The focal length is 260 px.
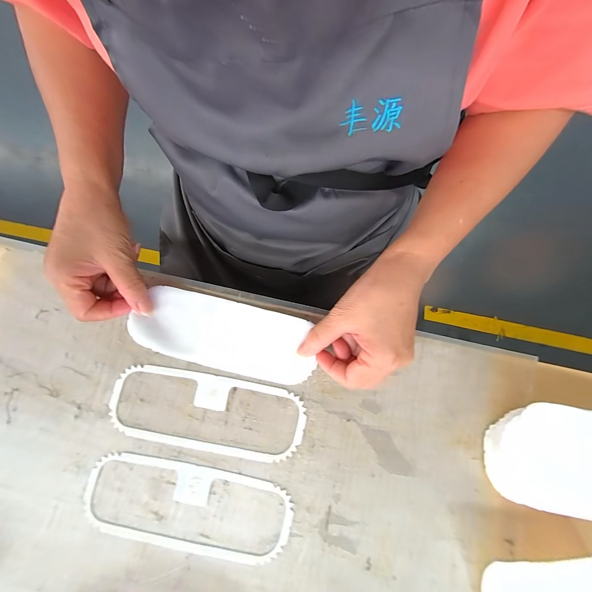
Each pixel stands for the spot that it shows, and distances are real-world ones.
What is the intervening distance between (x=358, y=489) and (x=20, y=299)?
40.5 cm

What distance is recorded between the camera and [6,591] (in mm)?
225

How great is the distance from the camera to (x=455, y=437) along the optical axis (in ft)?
0.83

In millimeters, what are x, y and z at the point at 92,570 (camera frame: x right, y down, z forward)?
(-180, 244, 226)

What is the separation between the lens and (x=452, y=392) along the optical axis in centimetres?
26.3

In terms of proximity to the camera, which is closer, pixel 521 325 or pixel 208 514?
pixel 208 514

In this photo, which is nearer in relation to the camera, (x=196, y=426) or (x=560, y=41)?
(x=560, y=41)

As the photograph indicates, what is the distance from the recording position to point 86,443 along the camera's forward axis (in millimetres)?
250

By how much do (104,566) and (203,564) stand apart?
0.09 metres

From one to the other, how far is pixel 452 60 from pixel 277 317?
0.23m

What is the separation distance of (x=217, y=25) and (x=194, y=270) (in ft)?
1.04

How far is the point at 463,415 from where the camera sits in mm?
257

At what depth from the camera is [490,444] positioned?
24.6cm

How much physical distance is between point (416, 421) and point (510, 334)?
1.05 m

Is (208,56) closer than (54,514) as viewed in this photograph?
Yes

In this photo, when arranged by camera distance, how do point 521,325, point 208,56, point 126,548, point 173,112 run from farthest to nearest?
point 521,325 > point 126,548 > point 173,112 > point 208,56

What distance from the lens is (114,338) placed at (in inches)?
10.59

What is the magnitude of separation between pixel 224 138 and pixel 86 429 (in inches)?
11.87

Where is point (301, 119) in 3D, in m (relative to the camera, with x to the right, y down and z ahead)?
(0.004, -0.124, 0.180)

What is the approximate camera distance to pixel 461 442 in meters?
0.25

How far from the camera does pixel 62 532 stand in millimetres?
233

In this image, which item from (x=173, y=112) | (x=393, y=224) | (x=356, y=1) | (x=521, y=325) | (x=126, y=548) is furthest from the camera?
(x=521, y=325)

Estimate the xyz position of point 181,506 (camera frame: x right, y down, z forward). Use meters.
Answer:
(-0.107, 0.197, 0.239)
